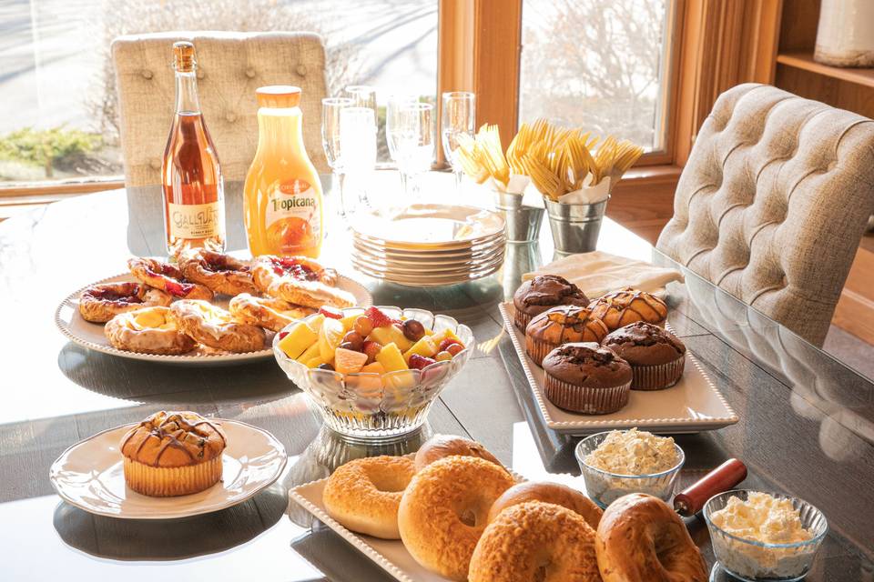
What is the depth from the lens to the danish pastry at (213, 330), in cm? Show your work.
Edges: (170, 307), (267, 345)
Physical size parallel to the image plane ≈ 12.4 cm
Apparent size = sqrt((267 - 170)^2 + (345 - 307)^2) = 104 px
Focal length ≈ 1000 px
Distance = focal length * physical size / apparent size = 1000 * 12.4 / 104 = 119.2 cm
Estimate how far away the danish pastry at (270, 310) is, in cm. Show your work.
Edges: (231, 298), (300, 319)
Physical size parallel to the image plane ≈ 8.7 cm
Apparent size = sqrt((300 - 231)^2 + (319 - 298)^2) = 72 px
Distance = focal length * physical size / apparent size = 1000 * 8.7 / 72 = 120.8 cm
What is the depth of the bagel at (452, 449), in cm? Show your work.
Edges: (414, 466), (500, 461)
Physical size parallel to the image plane ≈ 7.6 cm
Apparent size = sqrt((500 - 414)^2 + (466 - 461)^2) = 86 px
Distance = focal length * physical size / apparent size = 1000 * 7.6 / 86 = 88.4 cm
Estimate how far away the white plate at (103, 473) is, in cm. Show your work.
Edges: (49, 476), (287, 461)
Physical size parallel to the image plane ≈ 22.1 cm
Apparent size = sqrt((287 - 49)^2 + (476 - 461)^2) = 238 px
Distance = focal length * physical size / apparent size = 1000 * 22.1 / 238 = 92.9 cm
